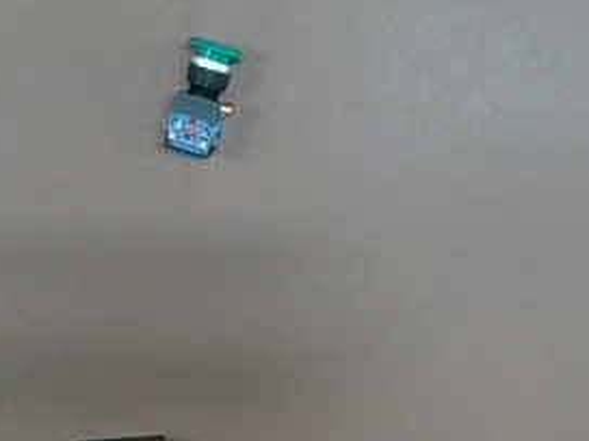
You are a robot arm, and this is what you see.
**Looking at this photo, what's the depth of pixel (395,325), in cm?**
62.1 centimetres.

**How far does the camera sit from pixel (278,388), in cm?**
63.2 centimetres.

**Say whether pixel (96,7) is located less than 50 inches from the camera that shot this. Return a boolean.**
True

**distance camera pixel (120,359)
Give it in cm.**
63.7 centimetres.

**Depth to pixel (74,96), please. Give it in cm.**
62.0 centimetres.

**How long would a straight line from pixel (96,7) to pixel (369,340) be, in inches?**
12.2 inches.

